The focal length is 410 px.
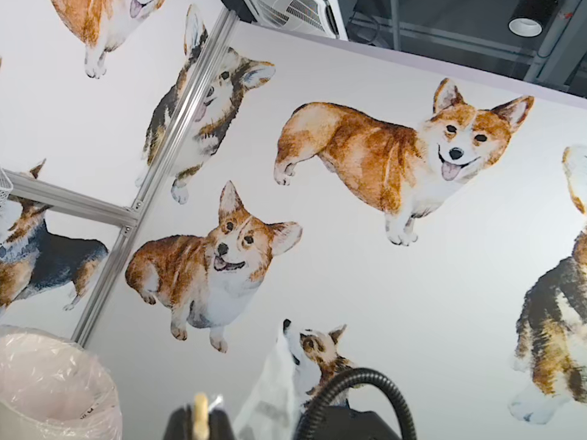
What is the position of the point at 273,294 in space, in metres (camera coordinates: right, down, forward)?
(-0.049, 0.139, 0.839)

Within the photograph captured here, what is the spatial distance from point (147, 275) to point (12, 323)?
301 millimetres

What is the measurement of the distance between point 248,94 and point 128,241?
1.436 feet

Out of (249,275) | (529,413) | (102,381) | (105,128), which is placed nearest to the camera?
(102,381)

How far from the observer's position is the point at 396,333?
771 mm

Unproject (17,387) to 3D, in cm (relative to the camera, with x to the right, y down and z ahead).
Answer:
(-37.7, 21.8, 49.8)

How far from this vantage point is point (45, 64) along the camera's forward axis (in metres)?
0.59

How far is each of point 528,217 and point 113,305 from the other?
84.2 cm

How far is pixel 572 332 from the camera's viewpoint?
0.71 m

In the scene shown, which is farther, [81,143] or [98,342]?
[98,342]

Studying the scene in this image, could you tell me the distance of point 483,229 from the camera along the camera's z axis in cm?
76.4

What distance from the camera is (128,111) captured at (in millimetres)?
797

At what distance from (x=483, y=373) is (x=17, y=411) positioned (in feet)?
2.20

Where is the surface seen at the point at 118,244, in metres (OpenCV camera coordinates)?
(-0.426, 0.056, 0.925)

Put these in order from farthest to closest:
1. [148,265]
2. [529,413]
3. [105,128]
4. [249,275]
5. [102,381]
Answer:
[148,265], [249,275], [105,128], [529,413], [102,381]

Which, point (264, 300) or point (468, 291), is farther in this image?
point (264, 300)

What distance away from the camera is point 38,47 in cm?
57.1

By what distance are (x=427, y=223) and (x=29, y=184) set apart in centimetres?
70.1

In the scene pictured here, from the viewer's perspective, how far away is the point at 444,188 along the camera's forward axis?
2.596 feet

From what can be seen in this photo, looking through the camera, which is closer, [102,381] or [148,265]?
[102,381]

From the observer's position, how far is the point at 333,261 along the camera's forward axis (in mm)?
818

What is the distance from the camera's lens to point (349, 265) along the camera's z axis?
81.1cm

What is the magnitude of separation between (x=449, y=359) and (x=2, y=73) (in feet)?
2.72
